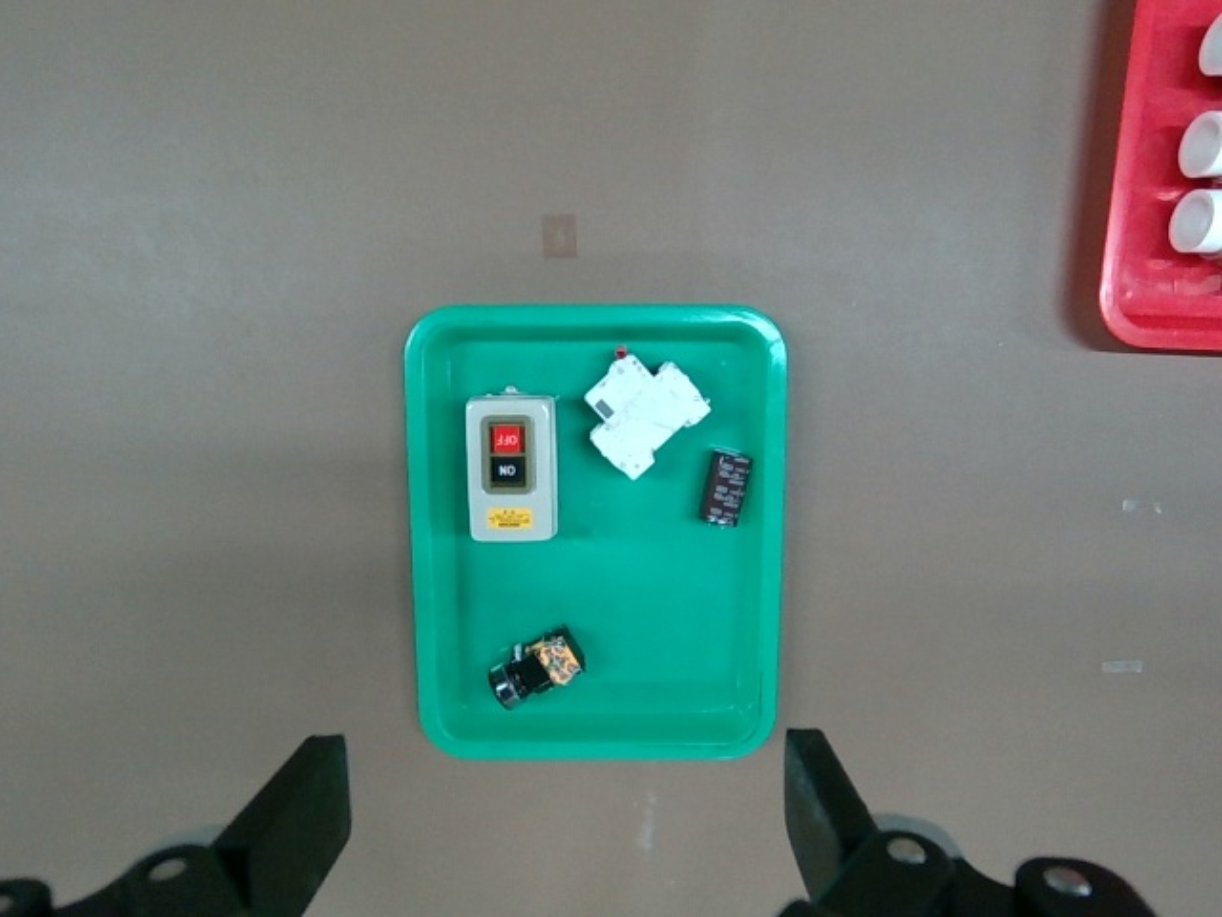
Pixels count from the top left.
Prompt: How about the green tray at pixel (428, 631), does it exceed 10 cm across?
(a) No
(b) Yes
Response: (b)

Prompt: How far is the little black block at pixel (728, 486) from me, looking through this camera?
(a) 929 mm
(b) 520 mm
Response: (b)

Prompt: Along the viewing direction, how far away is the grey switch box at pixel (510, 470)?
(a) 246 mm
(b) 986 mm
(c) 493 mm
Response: (c)

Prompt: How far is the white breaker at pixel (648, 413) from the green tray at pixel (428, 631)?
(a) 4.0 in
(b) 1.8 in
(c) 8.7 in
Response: (c)

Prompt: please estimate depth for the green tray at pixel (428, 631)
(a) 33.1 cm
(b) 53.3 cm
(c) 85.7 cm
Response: (b)

